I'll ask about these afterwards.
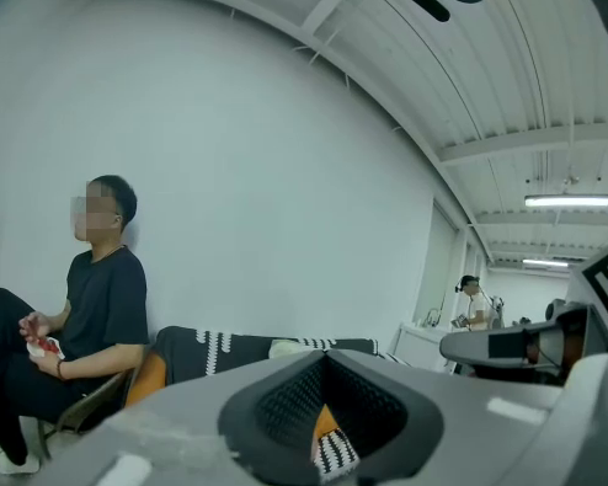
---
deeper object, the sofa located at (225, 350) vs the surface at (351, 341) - The surface at (351, 341)
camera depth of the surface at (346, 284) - 1.28 meters
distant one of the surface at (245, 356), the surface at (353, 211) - The surface at (353, 211)
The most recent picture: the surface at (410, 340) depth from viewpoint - 1.48 meters
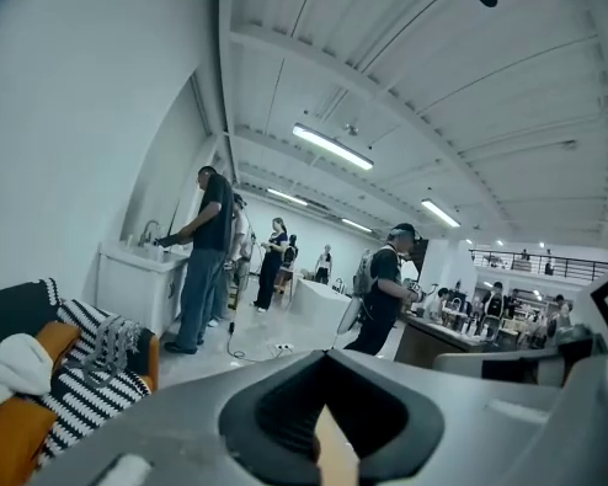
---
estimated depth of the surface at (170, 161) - 1.82 meters
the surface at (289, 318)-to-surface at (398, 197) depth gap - 0.56 meters
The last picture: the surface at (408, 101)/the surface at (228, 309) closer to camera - The surface at (408, 101)
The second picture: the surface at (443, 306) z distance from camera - 2.81 meters
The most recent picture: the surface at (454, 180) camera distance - 2.17 meters
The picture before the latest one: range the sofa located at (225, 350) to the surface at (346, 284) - 0.87 meters
